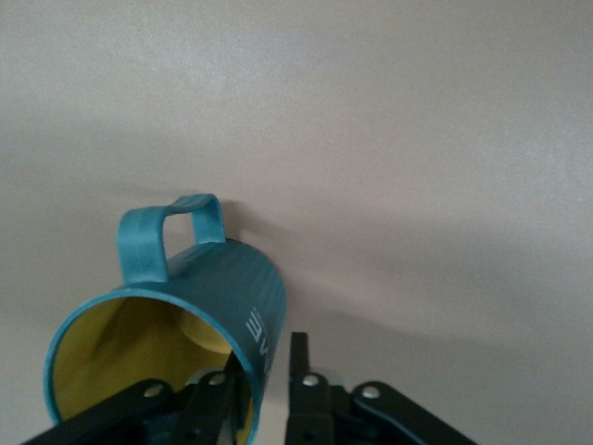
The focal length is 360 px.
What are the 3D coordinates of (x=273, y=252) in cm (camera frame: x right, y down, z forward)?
(-1.5, 1.7, 21.6)

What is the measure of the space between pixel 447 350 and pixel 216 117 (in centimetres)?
19.6

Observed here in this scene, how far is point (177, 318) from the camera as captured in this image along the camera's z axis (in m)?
0.216

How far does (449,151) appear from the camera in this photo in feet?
0.642

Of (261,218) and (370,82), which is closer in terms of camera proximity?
(370,82)

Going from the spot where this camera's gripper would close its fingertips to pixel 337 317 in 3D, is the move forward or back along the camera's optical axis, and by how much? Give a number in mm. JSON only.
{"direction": "forward", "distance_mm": 57}

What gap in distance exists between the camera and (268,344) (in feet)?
0.488

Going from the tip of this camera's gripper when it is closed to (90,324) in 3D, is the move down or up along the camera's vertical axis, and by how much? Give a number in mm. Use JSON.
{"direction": "up", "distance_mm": 19}

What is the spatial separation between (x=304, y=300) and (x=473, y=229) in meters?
0.107

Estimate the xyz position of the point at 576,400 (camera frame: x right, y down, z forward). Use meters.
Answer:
(0.169, 0.108, 0.217)

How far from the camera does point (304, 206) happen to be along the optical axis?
0.686 ft

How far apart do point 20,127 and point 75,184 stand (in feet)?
0.152

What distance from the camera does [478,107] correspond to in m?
0.190

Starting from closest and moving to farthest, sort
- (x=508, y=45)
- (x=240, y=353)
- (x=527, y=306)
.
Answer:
(x=240, y=353) → (x=508, y=45) → (x=527, y=306)

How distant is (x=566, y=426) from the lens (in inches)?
8.68

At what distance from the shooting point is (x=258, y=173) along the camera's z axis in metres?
0.208

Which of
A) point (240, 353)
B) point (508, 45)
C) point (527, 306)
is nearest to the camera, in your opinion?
point (240, 353)

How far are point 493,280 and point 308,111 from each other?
5.67 inches

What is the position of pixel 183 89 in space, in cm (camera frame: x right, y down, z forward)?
(-6.5, -7.6, 20.2)

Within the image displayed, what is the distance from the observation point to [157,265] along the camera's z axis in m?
0.130

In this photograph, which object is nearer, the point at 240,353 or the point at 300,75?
the point at 240,353

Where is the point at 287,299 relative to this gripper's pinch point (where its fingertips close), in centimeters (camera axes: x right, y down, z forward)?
(0.4, -1.3, 5.7)

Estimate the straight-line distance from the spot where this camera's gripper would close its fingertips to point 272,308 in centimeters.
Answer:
2.2

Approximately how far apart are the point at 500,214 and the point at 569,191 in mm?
37

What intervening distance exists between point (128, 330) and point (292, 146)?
12.7 cm

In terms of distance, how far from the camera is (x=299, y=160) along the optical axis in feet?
0.670
